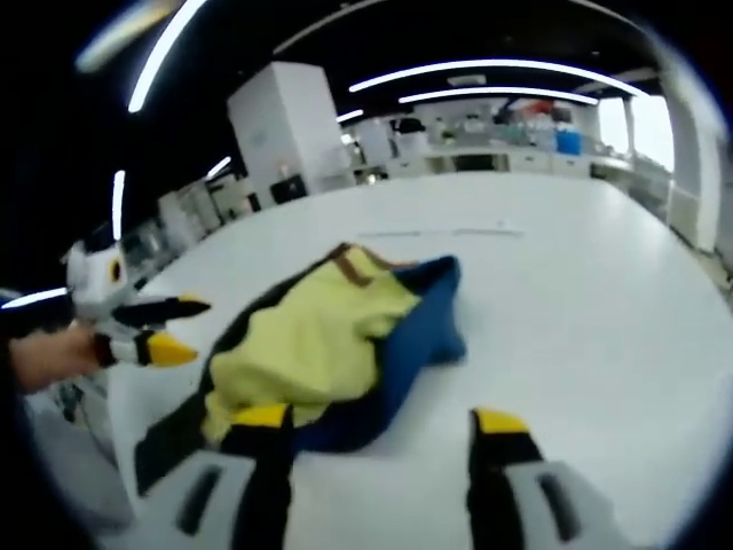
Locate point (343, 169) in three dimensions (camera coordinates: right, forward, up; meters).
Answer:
(-0.364, 2.369, 1.425)

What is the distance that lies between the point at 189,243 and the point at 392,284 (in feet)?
20.29

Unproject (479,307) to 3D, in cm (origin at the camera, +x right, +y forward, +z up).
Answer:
(9.9, 21.5, -0.9)

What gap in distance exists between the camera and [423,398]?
15.7 cm

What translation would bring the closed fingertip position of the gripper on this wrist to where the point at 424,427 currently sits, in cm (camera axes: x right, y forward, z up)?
(2.0, 1.0, -2.9)

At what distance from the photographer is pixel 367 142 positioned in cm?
205.4

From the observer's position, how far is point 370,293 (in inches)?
10.37

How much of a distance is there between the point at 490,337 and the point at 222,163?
6.50m

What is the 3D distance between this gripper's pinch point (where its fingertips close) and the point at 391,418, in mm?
18

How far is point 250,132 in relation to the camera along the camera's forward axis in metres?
2.19

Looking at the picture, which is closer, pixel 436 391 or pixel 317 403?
pixel 317 403

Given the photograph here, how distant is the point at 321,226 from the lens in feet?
1.94

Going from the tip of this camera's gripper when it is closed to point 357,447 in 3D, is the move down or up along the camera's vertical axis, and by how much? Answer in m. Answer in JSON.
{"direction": "down", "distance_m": 0.041}

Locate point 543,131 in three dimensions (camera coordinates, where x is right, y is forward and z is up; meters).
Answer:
(1.806, 1.640, 1.800)

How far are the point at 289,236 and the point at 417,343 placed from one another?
1.804 feet

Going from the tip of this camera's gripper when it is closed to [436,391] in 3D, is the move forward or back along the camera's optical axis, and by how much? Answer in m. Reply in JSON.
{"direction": "forward", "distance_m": 0.031}

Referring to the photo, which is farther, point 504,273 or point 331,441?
point 504,273

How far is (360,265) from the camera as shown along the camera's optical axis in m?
0.29

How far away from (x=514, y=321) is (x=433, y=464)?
5.48 inches

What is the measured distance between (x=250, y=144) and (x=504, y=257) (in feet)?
10.81

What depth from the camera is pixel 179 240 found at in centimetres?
413.6

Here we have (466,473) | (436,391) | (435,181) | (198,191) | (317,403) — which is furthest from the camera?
(198,191)

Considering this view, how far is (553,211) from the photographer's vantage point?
362 millimetres

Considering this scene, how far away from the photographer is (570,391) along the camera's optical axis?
0.12m

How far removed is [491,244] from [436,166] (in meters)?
2.42

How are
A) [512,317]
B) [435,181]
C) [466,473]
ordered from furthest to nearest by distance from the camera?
[435,181], [512,317], [466,473]

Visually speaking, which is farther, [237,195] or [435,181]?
[237,195]
